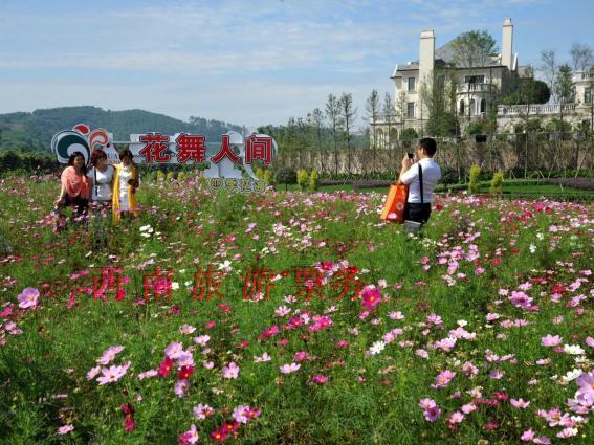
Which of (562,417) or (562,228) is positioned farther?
(562,228)

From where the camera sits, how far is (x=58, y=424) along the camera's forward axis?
267 centimetres

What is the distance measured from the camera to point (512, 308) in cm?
387

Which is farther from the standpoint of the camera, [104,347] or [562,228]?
[562,228]

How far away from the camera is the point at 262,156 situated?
9873mm

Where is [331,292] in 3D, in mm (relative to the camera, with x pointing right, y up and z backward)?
(266, -540, -4135)

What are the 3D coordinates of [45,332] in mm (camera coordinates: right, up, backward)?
(-1671, -731, -3589)

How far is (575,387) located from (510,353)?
413mm

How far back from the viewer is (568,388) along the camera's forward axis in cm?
251

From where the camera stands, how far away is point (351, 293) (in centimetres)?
417

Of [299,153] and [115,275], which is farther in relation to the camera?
[299,153]

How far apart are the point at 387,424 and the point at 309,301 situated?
1.50 m

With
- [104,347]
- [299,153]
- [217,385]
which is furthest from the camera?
[299,153]

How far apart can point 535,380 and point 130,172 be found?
5.77 metres

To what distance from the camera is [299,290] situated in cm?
412

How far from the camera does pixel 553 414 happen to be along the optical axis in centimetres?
219

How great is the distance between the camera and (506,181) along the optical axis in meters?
25.3

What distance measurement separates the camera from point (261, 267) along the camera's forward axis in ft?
16.0

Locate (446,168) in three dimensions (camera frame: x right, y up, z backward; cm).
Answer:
(751, 273, -2687)

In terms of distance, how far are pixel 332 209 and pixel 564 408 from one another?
4770mm

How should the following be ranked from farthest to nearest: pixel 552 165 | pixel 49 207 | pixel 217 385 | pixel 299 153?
pixel 299 153 > pixel 552 165 > pixel 49 207 > pixel 217 385

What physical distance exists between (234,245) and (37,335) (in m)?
2.68

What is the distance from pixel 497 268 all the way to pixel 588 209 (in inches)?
123
